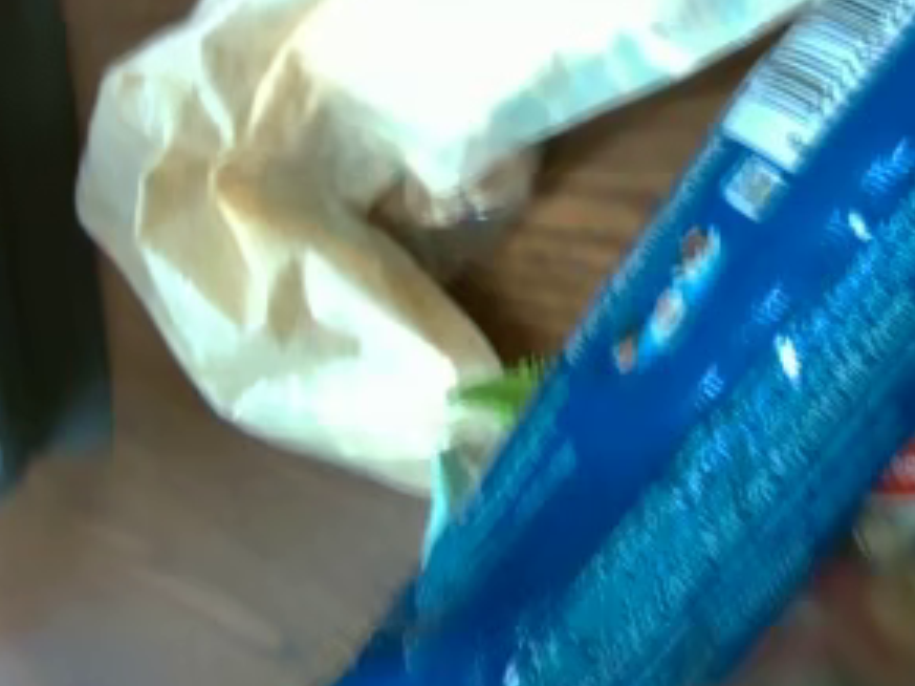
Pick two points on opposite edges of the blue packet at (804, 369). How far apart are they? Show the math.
Actual size ≈ 4.3 cm
Edge pixels: (649, 230), (893, 448)
Apparent size = √((893 - 649)² + (448 - 230)²) = 327 px
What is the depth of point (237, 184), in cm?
20.7
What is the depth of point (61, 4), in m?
0.37
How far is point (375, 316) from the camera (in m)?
0.22
